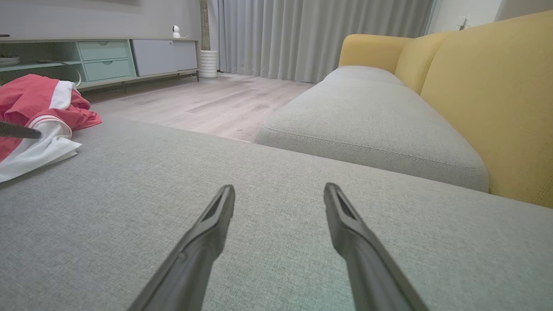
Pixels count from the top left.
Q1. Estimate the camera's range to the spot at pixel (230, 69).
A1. 399 cm or so.

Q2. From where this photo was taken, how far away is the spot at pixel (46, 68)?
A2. Close to 159 cm.

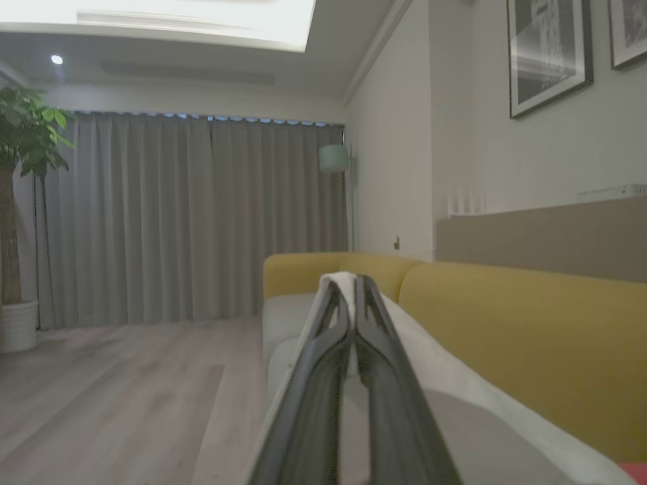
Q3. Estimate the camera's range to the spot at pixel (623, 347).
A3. 52 cm or so.

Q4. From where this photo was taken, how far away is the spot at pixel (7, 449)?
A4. Close to 126 cm.

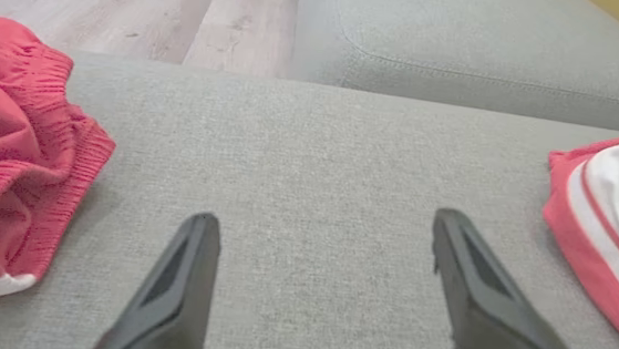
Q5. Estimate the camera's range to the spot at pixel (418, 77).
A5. 64 cm or so.

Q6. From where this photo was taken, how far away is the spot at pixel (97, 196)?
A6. Close to 27 cm.

